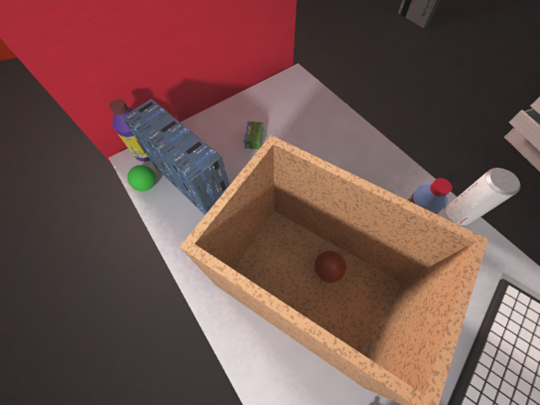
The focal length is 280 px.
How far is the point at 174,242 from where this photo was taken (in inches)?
22.23

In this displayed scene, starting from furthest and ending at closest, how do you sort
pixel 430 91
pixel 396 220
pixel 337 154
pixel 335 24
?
pixel 335 24, pixel 430 91, pixel 337 154, pixel 396 220

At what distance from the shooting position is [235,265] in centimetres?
53.2

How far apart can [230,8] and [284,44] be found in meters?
0.210

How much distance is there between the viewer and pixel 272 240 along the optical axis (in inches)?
22.01

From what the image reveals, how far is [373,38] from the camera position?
2.081 metres

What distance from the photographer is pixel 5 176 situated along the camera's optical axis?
1563mm

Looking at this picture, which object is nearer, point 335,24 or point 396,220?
point 396,220

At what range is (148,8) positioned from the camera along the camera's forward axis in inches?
20.66

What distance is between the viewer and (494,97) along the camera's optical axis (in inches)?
69.84

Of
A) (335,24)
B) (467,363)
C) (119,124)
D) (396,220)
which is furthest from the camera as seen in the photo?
(335,24)

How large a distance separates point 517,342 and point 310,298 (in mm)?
338

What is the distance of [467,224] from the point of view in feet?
1.848

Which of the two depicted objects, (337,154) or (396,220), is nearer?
(396,220)

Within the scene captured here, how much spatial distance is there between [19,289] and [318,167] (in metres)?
1.559

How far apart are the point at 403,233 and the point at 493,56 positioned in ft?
7.696

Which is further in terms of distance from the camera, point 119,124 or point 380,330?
point 119,124

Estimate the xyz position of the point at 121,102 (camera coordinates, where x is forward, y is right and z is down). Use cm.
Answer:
(54.9, -29.2, -19.6)

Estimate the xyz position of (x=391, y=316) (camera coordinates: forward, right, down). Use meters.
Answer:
(0.466, 0.201, 0.190)

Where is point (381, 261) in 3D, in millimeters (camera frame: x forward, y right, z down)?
(493, 197, 103)

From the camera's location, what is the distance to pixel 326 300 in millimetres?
504

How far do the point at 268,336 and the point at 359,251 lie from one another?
0.719ft

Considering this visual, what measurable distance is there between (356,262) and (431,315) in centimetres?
20.7
